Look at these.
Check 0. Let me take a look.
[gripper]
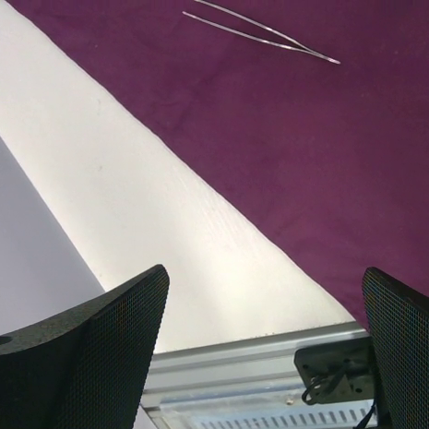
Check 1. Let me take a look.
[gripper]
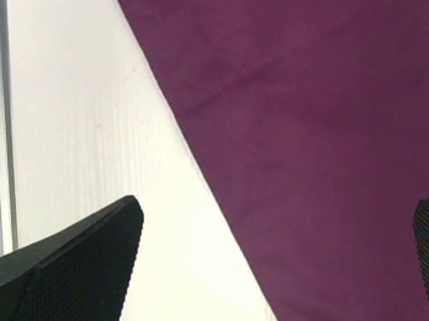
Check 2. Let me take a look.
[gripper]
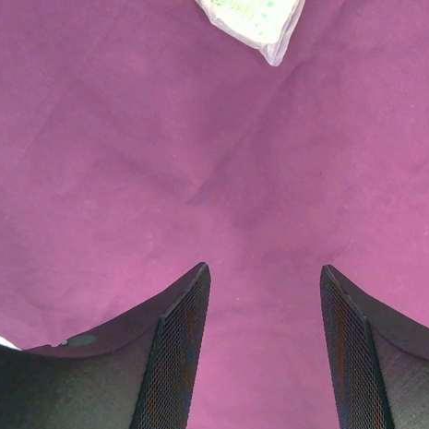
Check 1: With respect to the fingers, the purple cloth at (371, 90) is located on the right.
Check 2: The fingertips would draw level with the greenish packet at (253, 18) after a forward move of 16 centimetres.
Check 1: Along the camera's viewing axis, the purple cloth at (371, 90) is 36 centimetres out.
